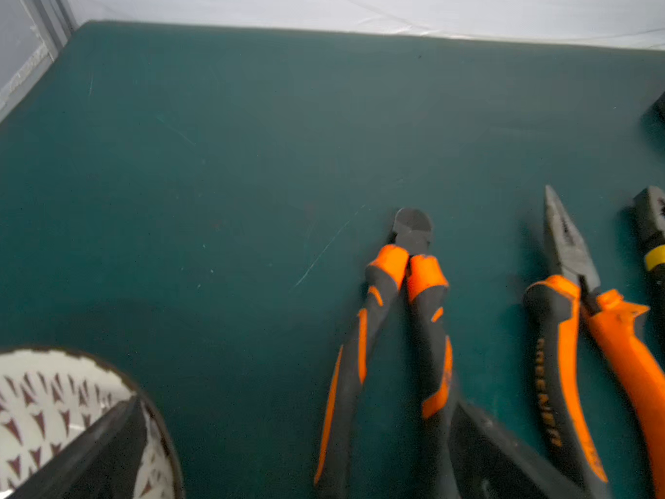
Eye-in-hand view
1. Find the real distance, not the image one, between the spot at pixel (347, 8) and the spot at pixel (581, 245).
12.8 inches
2. Taking depth into account, what's the distance between the spot at pixel (640, 248) and the spot at pixel (543, 38)?
11.6 inches
3. the depth at the spot at pixel (531, 134)?
11.5 inches
4. How far does the spot at pixel (281, 426) sit from the spot at pixel (523, 321)?
5.5 inches
5. Please verify whether the lens is less than 30 inches from the spot at pixel (347, 8). (yes/no)
yes
6. depth of the spot at pixel (281, 426)
5.8 inches
7. Determine whether the spot at pixel (543, 38) is positioned at a distance of less than 30 inches from the camera. (yes/no)
yes
8. Let me know the depth of the spot at pixel (581, 245).
8.0 inches
